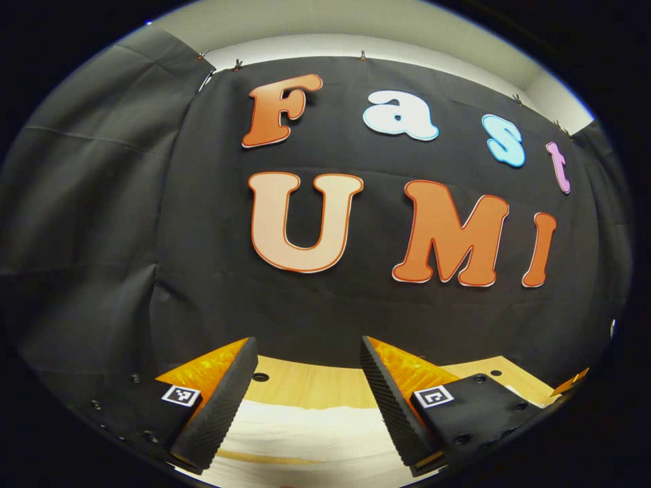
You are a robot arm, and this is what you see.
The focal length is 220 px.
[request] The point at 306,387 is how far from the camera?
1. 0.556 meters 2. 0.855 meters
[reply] 1
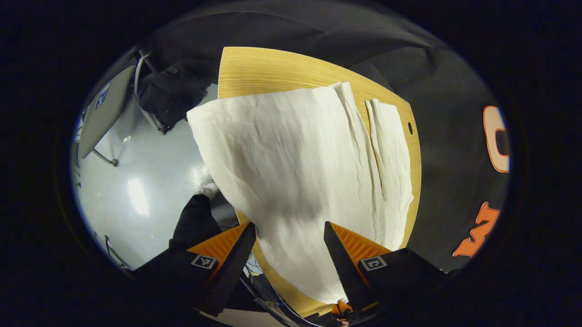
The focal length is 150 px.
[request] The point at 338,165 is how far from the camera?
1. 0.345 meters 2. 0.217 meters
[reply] 2
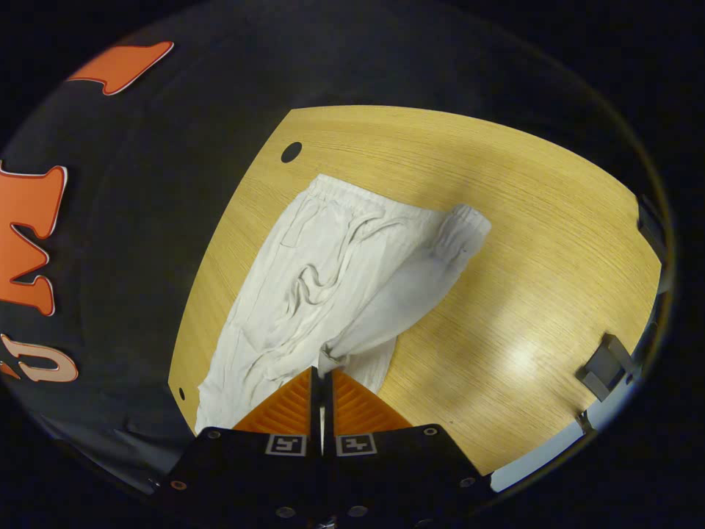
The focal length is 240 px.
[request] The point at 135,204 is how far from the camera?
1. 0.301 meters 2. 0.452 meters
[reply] 1
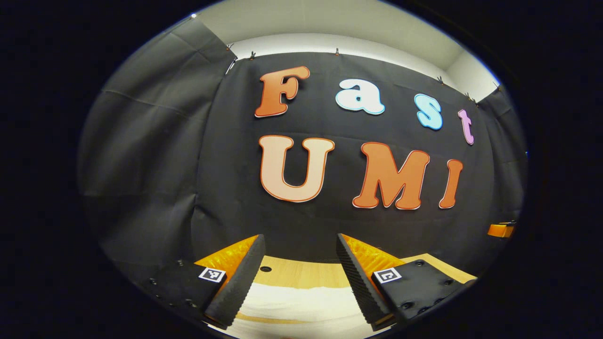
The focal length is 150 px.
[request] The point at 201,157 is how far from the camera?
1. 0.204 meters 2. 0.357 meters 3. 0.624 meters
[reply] 3
